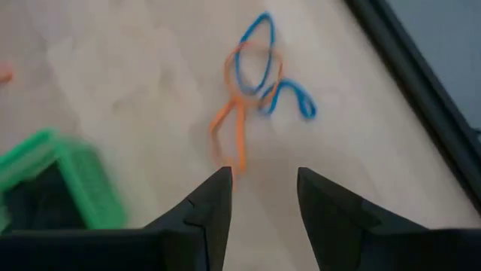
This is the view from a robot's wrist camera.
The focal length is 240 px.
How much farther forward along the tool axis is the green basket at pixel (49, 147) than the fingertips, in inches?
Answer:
4.4 in
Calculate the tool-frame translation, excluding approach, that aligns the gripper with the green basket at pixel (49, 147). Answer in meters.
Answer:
left by 0.190 m, down by 0.033 m
